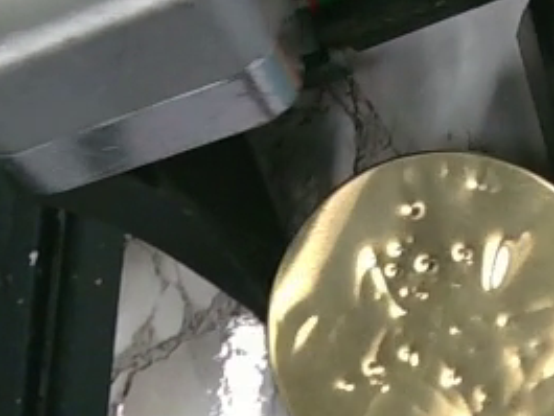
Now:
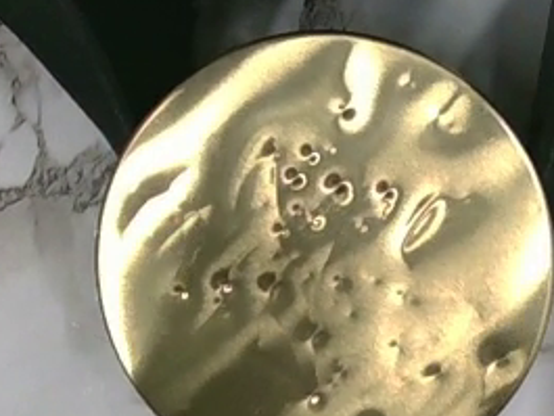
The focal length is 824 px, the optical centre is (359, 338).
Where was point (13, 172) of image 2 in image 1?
[169, 325]
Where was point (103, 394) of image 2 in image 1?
out of view
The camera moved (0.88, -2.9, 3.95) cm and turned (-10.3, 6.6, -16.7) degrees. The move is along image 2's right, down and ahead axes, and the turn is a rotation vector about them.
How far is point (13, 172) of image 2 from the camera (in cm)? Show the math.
In image 1: (169, 325)
Lens distortion: small
Corrected for the turn = (169, 325) rotated by (10.3, -6.6, 16.7) degrees = (96, 101)
Parallax in x = 96 − 13 = 83 px
Pixels from centre = 96 − 359 = -263 px
Depth = (focal length × move right − pixels from centre × move ahead) / parallax = (824 × 0.88 − (-263) × 3.95) / 83 = (725.12 − (-1038.85)) / 83 = 1763.97 / 83 = 21.3 cm
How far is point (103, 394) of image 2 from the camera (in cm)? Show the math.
In image 1: out of view, so can't triangulate
Depth by eye ≈ 22.5 cm
